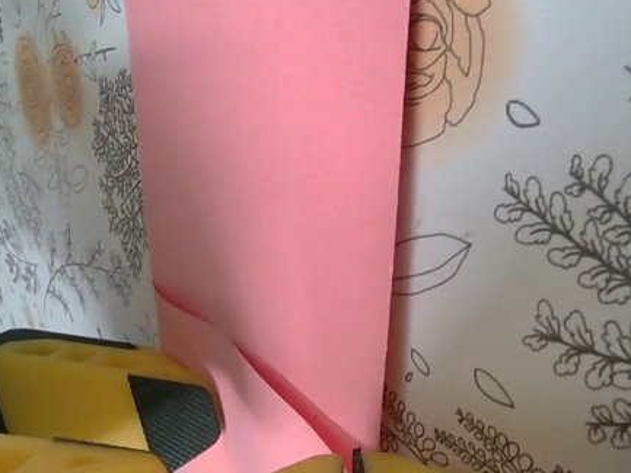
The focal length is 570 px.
Query: Given the pink-red folded paper sheet at x=268, y=133 and point x=461, y=377, return the one farther from the camera.
Result: the pink-red folded paper sheet at x=268, y=133
Query: Given point x=10, y=379 and point x=542, y=211, return the one farther from the camera.
Result: point x=10, y=379
Query: Given point x=255, y=213 and point x=423, y=418, return the one farther from the camera.
Result: point x=255, y=213
Query: Given point x=334, y=191 and point x=614, y=425, return the one farther from the camera.
Result: point x=334, y=191
Query: Quick check: how far is point x=461, y=377 from the pink-red folded paper sheet at x=268, y=133?
Result: 2in
